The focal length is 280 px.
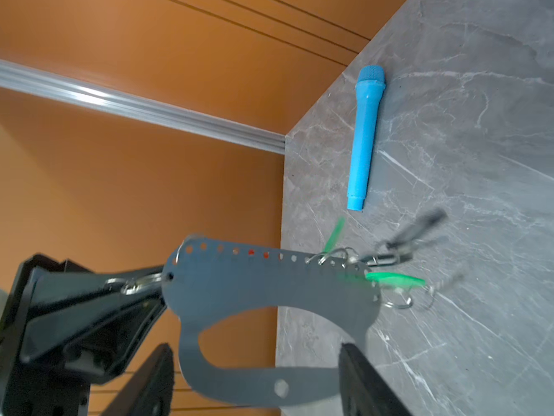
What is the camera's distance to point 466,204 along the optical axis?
34.4 centimetres

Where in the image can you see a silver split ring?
[141,279]

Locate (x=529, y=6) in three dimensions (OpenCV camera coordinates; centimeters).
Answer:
(26.5, -19.9, 31.2)

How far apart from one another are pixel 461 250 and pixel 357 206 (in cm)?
17.9

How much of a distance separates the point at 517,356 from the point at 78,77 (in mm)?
949

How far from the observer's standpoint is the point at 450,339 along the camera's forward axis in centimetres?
34.2

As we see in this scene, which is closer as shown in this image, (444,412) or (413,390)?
(444,412)

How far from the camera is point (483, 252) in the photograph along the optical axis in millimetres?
323

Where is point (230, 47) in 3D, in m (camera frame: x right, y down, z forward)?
(-0.100, -0.322, 0.583)

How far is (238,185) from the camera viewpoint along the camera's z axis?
2.769 ft

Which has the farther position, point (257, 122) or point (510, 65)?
point (257, 122)

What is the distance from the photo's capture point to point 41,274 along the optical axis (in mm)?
180

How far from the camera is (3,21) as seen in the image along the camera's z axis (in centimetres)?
52.9

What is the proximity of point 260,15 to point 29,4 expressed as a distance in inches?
17.75

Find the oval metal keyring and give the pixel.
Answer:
(276, 285)

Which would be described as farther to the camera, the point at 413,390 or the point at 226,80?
the point at 226,80

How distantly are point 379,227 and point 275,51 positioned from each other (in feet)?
1.314

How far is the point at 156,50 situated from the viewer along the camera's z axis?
1.952 feet

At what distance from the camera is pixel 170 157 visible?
2.558 feet
